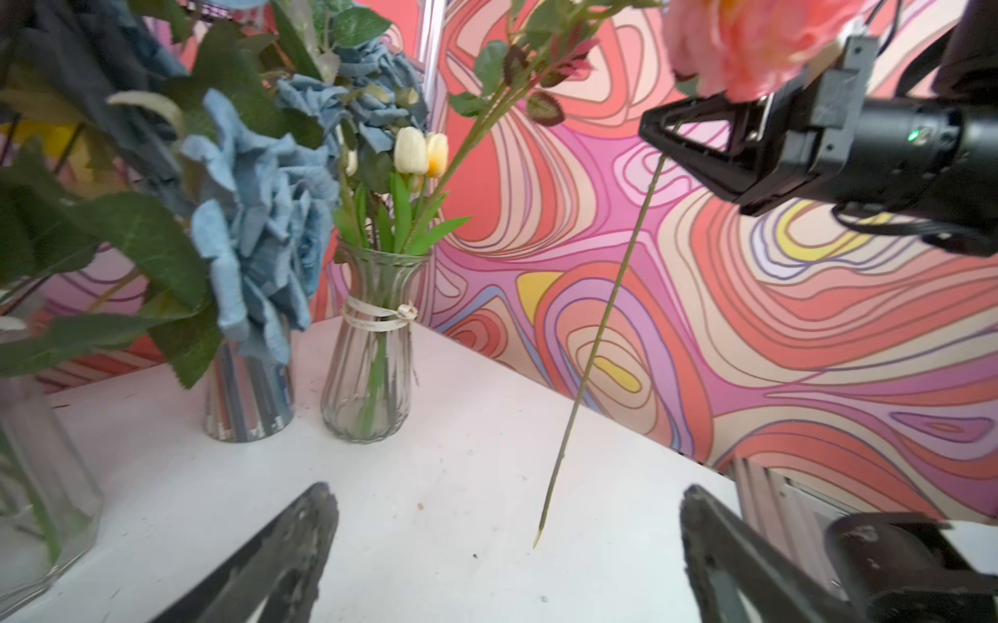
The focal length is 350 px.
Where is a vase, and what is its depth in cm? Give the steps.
Location: (369, 379)
Endpoints: (357, 442), (382, 252)
Span in the image = sqrt((382 - 357)^2 + (442 - 252)^2) = 192 px
Actual span: about 21.0 cm
Distance = focal length * actual span / span in the image = 350 * 21.0 / 192 = 38.3 cm
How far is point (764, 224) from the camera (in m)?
0.491
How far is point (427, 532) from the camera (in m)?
0.325
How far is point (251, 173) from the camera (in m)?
0.109
